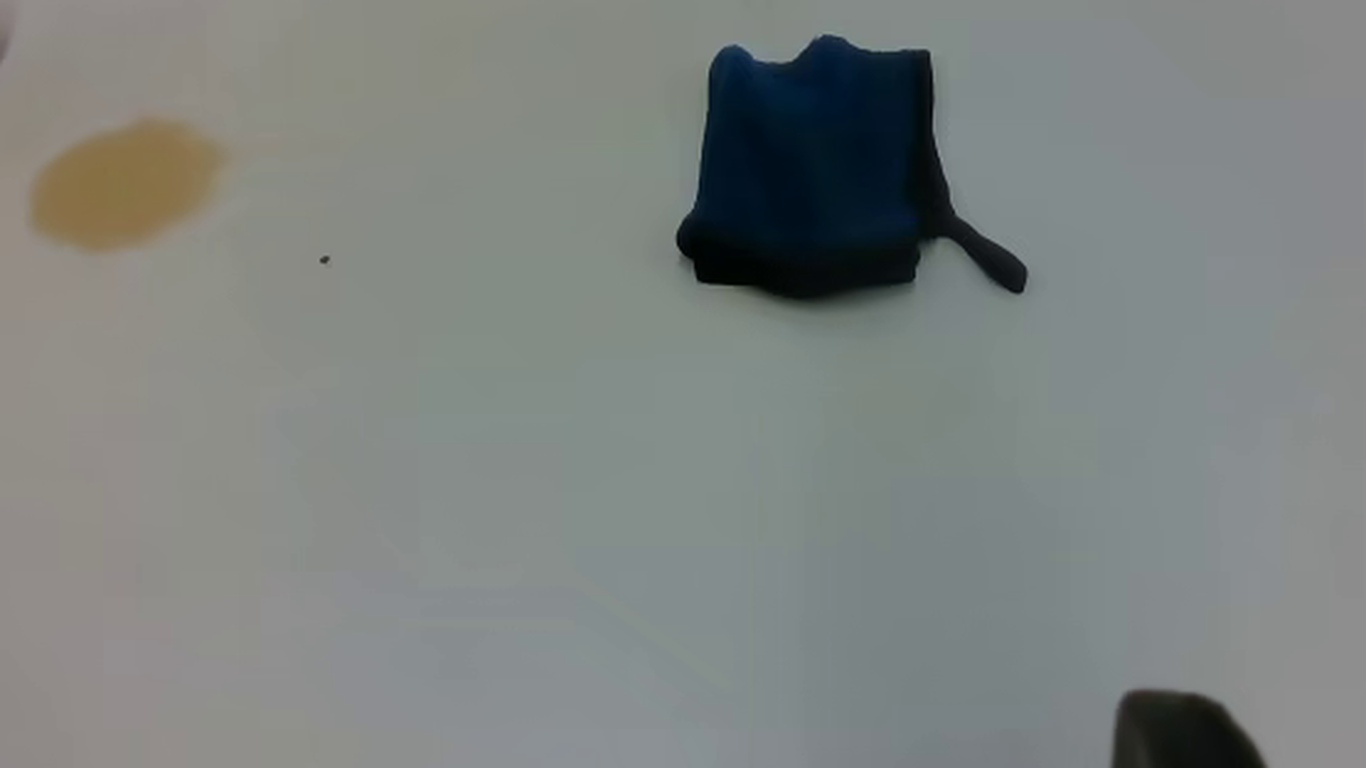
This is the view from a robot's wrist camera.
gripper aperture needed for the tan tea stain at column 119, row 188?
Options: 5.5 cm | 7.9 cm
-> 7.9 cm
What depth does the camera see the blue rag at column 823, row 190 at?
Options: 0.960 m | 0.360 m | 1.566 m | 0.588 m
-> 0.588 m
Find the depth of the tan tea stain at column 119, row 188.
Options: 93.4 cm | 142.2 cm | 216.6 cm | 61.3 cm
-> 61.3 cm
